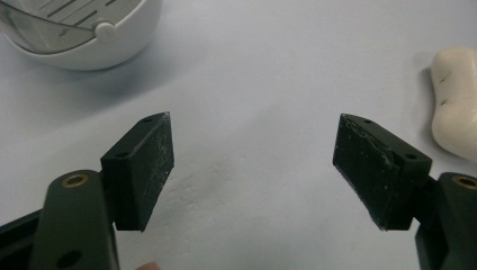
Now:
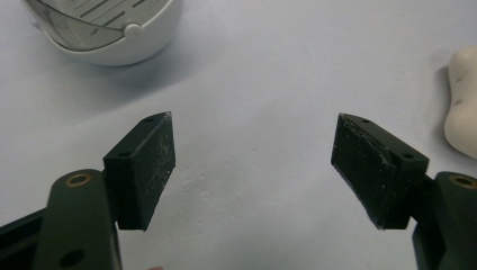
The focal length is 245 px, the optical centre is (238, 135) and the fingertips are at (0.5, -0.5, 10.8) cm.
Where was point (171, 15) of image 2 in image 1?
[147, 13]
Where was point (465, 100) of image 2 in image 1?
[450, 100]
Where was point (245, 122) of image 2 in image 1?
[234, 127]
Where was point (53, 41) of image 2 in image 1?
[14, 43]
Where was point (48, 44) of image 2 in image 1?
[10, 47]
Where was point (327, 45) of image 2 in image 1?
[313, 47]
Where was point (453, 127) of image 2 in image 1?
[442, 127]
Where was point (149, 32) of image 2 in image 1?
[122, 31]
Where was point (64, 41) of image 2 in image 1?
[27, 43]
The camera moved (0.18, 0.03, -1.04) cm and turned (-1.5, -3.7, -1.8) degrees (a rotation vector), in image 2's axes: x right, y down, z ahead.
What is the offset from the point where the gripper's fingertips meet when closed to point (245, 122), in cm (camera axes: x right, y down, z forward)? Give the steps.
In image 1: (234, 127)
Lens distortion: small
With the camera's turn undone = (234, 127) rotated by (1.5, 3.7, 1.8) degrees = (250, 121)
Parallax in x = 250 − 245 = 5 px, too small to triangulate
Depth ≈ 16.9 cm
Right of the camera = (x − centre x) × depth ÷ focal length = (245 − 238) × 16.9 ÷ 245 = 0.5 cm
Down from the camera = (y − centre y) × depth ÷ focal length = (122 − 135) × 16.9 ÷ 245 = -0.9 cm
From the fingertips = (right, down, depth) − fingertips = (0.5, -0.9, 16.9) − (0.5, -0.5, 10.8) = (0.0, -0.4, 6.1) cm
Between the fingers? no
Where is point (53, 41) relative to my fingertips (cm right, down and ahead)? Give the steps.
In image 1: (14, 43)
Lens distortion: small, but the parallax is too slight for a reliable depth
Depth ≈ 14.2 cm
Right of the camera ≈ -10.9 cm
Down from the camera ≈ -5.5 cm
From the fingertips = (right, down, depth) − fingertips = (-10.9, -5.5, 14.2) − (0.5, -0.5, 10.8) = (-11.4, -5.0, 3.4) cm
Between the fingers? no
